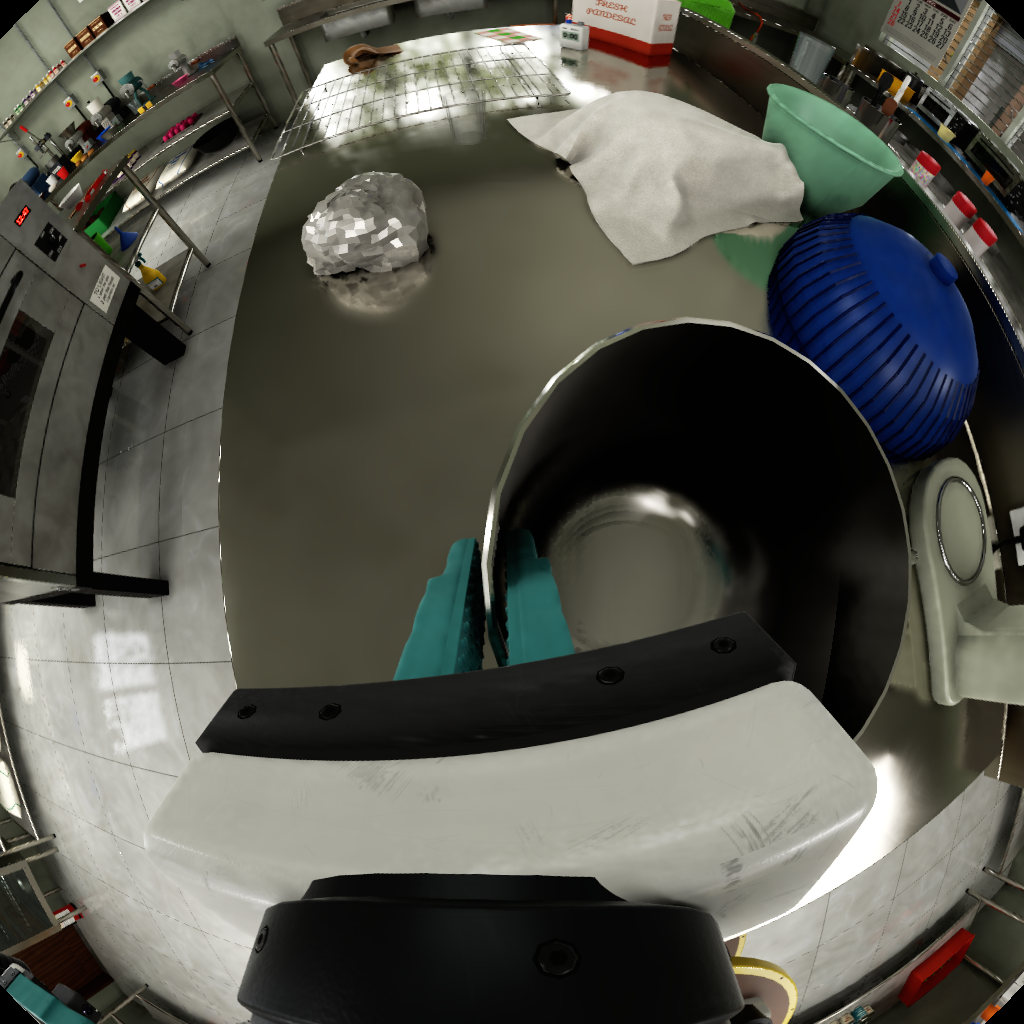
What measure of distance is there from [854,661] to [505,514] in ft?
0.672

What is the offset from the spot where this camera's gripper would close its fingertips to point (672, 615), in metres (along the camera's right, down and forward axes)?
(0.125, 0.056, 0.104)

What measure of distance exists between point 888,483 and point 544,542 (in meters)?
0.216

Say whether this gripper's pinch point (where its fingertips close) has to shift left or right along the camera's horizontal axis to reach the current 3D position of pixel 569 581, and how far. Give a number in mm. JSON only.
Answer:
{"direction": "right", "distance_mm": 47}

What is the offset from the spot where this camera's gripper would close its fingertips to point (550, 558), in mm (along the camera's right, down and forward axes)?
(34, 11, 105)

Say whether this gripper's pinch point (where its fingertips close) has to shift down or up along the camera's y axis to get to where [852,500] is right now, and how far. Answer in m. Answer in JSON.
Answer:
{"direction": "up", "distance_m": 0.027}

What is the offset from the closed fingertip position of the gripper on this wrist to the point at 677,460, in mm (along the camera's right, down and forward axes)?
(123, -57, 93)

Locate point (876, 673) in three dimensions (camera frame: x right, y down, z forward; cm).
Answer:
(17.2, 7.6, 13.5)

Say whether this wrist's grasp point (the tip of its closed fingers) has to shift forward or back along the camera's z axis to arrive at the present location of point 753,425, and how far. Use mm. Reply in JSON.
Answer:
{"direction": "forward", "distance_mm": 29}

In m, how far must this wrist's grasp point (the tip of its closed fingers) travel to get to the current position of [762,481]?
0.185

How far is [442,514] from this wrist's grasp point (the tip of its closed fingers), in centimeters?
17.9

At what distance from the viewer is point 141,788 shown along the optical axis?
3.589 ft

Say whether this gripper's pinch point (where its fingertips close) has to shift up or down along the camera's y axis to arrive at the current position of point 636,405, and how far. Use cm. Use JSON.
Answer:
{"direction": "up", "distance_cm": 8.2}

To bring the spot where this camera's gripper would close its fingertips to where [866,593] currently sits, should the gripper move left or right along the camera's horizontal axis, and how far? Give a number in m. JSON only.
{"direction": "right", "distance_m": 0.194}

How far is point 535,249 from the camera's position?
0.410 metres

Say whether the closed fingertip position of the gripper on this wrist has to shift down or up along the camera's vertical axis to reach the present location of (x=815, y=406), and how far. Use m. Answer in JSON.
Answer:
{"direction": "up", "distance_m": 0.074}

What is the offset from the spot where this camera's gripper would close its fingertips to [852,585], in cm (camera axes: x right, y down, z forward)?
(19.4, 2.0, -1.0)

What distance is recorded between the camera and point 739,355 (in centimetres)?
16.8

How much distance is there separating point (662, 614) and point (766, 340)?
20.3 cm

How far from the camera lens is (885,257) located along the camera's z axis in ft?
0.844
